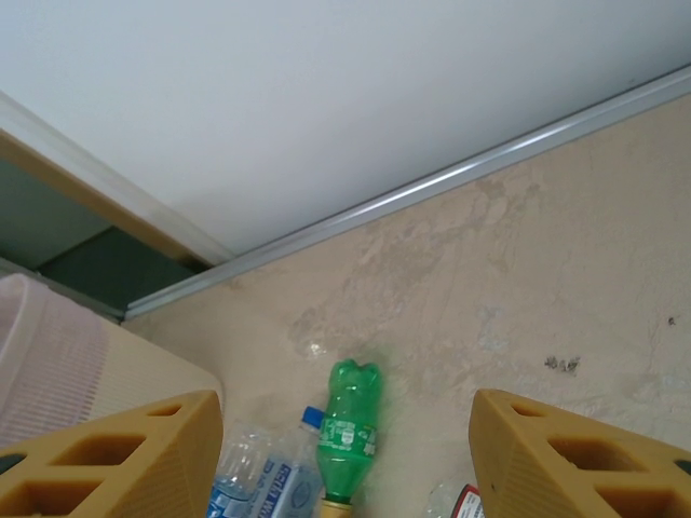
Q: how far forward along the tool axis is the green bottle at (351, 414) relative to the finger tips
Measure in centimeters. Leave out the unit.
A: 25.5
